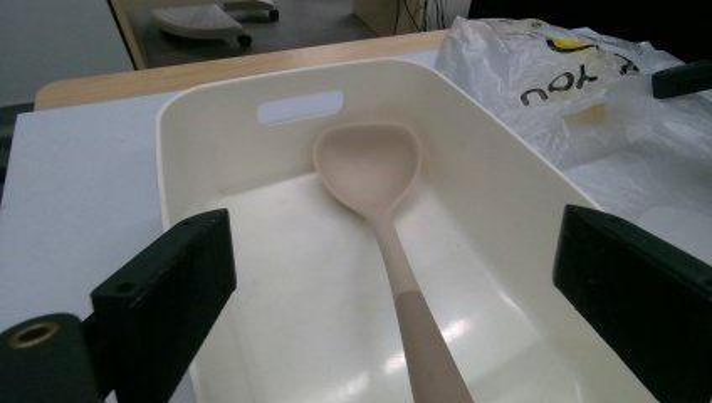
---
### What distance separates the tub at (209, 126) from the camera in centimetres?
About 25.0cm.

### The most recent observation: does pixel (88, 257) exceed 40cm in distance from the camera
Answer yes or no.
no

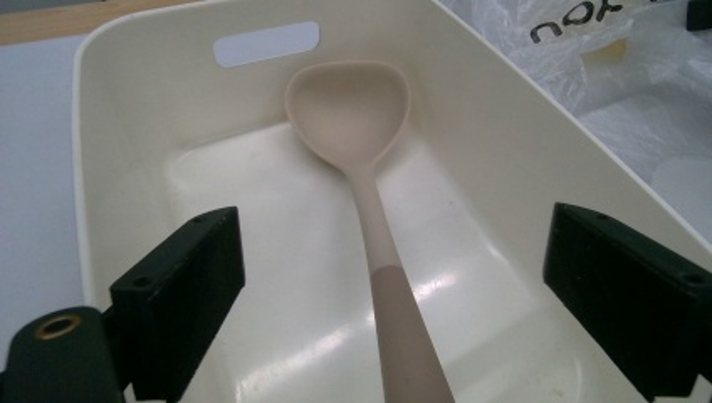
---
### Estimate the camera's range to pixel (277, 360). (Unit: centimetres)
18.8cm, roughly.

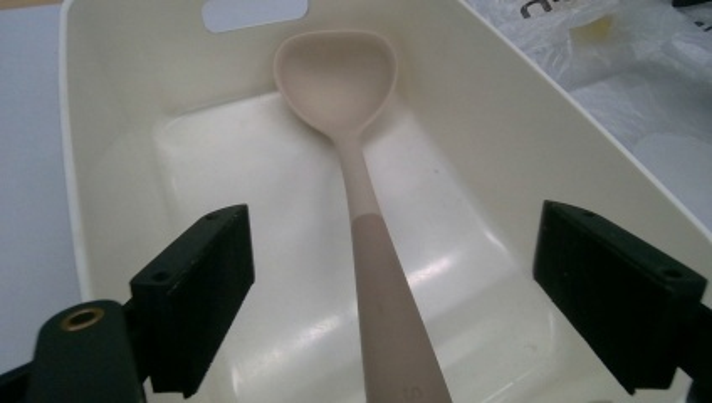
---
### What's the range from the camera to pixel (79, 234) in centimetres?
Estimated at 11.0cm.

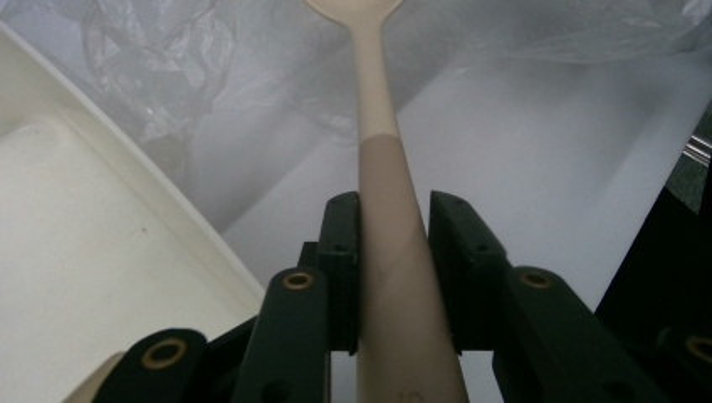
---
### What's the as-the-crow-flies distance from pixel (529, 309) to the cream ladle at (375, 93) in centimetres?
Roughly 11.9cm in a straight line.

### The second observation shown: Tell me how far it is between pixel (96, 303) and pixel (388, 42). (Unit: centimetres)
It comes to 23.3cm.

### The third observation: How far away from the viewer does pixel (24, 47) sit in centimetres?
It's roughly 28.6cm from the lens.

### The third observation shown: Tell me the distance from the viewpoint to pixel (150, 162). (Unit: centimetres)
It's roughly 22.7cm from the lens.

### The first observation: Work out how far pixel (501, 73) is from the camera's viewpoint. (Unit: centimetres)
Depth: 44.4cm.

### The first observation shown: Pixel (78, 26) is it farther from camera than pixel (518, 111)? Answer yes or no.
yes

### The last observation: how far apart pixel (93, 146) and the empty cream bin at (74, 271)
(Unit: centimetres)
Looks like 7.3cm.

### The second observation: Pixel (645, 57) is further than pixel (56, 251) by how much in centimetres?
Close to 10.7cm.

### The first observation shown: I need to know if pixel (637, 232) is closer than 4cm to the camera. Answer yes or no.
no

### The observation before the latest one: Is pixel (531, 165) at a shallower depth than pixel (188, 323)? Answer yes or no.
no

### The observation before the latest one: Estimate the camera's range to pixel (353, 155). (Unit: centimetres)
22.6cm or so.

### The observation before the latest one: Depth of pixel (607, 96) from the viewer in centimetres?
I'd estimate 32.8cm.

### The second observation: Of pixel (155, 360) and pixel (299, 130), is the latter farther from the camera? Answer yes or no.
yes

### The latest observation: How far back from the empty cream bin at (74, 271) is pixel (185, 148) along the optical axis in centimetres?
By about 3.8cm.

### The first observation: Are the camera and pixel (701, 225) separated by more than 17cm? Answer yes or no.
yes

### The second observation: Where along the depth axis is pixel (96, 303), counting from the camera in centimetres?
It's 10.6cm away.

